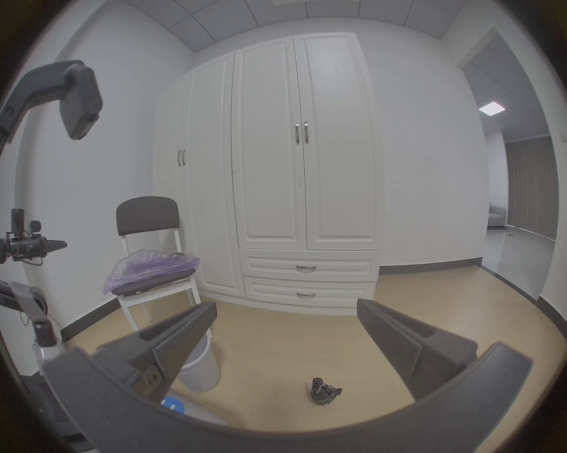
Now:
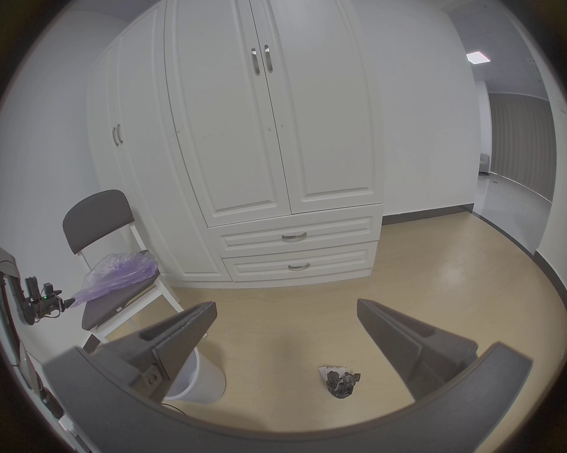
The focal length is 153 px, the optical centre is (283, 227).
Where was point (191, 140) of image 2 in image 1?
[242, 181]
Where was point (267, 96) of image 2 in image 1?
[302, 161]
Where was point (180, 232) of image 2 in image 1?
[214, 246]
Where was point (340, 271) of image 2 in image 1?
[340, 305]
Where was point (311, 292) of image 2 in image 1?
[312, 320]
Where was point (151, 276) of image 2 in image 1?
[188, 270]
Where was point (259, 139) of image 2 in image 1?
[292, 190]
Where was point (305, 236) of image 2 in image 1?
[315, 268]
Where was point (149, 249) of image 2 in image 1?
[183, 253]
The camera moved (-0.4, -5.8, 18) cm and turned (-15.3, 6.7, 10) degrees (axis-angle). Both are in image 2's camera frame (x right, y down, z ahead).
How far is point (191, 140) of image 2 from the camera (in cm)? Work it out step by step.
In image 1: (242, 181)
Lens distortion: too large to triangulate
Estimated depth: about 49.7 cm
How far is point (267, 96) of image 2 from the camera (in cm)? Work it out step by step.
In image 1: (302, 161)
Lens distortion: too large to triangulate
Estimated depth: about 42.4 cm
